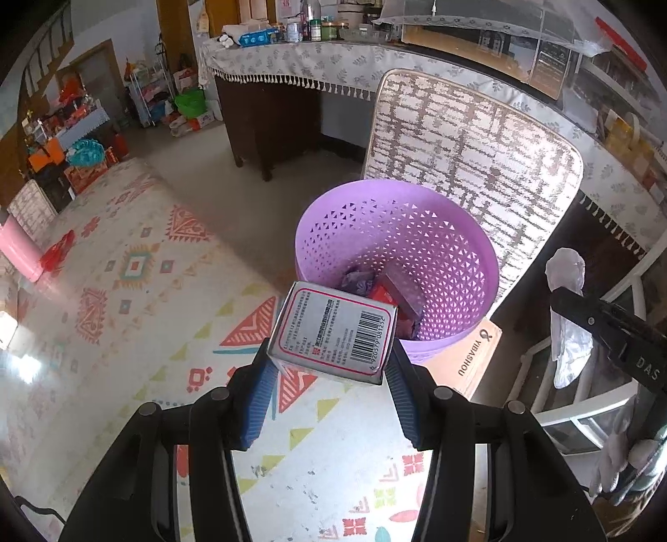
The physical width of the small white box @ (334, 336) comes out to 46 mm.
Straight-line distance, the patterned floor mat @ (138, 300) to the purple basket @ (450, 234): 385 mm.
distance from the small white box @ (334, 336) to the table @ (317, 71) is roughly 1006 mm
